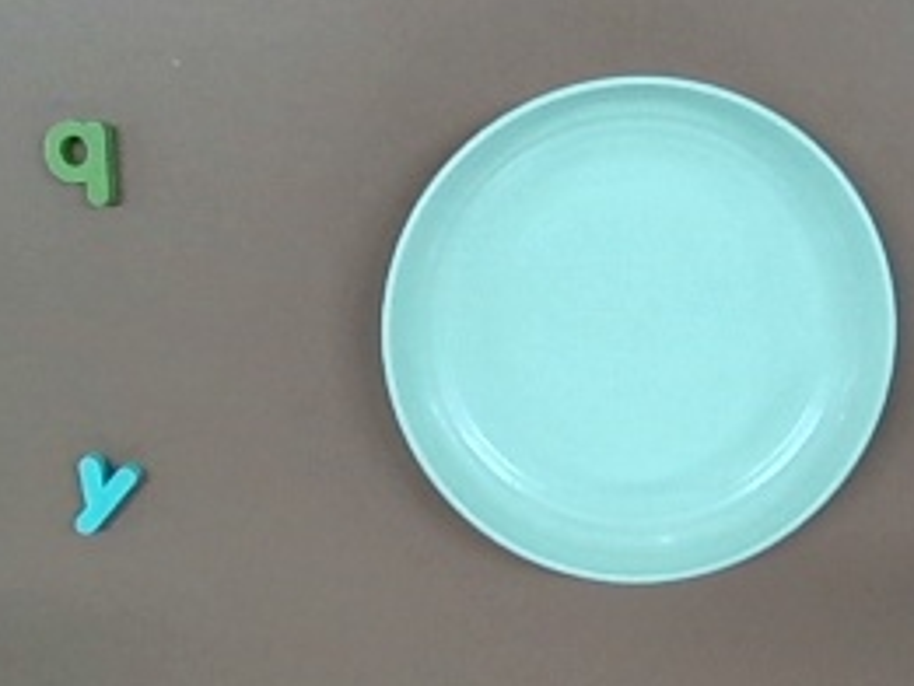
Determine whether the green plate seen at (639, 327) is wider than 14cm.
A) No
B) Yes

B

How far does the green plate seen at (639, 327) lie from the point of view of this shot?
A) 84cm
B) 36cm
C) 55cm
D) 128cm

C

